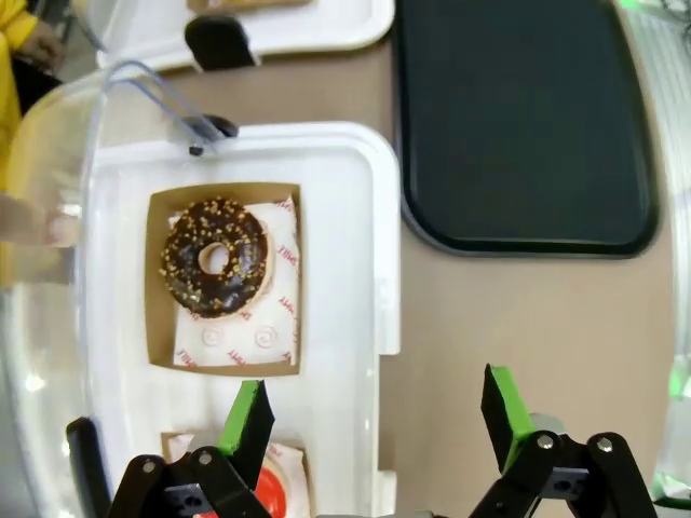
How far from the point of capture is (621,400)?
0.964 feet

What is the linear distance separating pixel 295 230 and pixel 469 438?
23.0cm

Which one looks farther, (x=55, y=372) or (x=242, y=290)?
(x=55, y=372)

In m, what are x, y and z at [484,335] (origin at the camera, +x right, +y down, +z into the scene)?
(0.115, 0.058, 0.307)

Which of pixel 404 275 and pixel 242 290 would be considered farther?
pixel 404 275

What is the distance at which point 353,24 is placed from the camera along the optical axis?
0.32m

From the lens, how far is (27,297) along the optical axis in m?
0.33

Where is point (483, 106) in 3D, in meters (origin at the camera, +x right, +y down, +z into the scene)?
(0.123, -0.142, 0.315)

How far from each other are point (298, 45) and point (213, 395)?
1.033ft

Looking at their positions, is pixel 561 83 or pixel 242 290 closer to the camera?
pixel 242 290

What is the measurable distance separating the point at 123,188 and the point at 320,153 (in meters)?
0.20

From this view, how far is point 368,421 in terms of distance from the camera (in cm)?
30.1

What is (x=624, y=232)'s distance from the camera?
30.2cm

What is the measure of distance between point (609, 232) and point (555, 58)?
0.18 meters

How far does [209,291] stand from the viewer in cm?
28.6

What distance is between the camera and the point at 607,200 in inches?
12.00

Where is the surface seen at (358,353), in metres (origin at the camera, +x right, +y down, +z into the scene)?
(0.011, 0.071, 0.307)

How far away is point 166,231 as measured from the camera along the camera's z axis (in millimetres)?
305

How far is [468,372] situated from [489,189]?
155 millimetres

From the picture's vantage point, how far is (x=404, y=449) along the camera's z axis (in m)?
0.31

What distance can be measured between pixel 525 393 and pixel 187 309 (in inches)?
11.74
